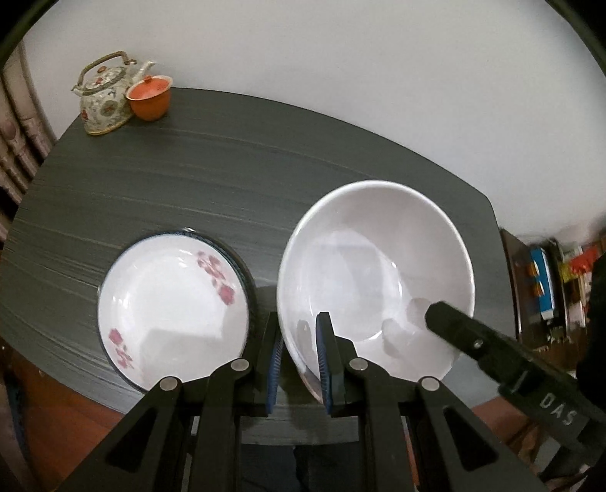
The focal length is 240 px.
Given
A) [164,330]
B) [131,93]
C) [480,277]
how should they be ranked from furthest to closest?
1. [480,277]
2. [131,93]
3. [164,330]

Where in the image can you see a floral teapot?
(103, 99)

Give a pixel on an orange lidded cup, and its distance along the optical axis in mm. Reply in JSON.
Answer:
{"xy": [150, 98], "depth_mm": 255}

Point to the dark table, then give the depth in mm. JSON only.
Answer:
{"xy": [262, 166], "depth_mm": 332}

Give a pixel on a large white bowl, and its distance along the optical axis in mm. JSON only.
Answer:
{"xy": [374, 274], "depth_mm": 153}

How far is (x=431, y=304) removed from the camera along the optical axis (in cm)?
13.3

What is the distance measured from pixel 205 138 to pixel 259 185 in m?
0.129

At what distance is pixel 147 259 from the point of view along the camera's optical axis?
0.662ft

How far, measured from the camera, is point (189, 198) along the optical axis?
28.1 cm

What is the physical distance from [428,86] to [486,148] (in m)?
0.235

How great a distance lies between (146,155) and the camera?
0.946 ft

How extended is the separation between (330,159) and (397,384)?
365 mm

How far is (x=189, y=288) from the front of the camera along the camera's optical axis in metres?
0.218

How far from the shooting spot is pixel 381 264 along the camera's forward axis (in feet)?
0.500

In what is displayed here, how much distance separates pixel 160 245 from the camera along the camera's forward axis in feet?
0.679

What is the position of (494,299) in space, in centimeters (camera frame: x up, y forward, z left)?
(-10.8, 37.4, -41.1)

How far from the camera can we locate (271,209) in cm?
30.6

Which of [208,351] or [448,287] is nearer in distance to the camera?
[448,287]

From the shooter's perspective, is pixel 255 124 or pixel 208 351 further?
pixel 255 124

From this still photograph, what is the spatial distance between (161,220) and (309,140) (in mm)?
270

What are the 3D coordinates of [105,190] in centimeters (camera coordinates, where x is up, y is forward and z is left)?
(8.5, 24.8, 28.5)
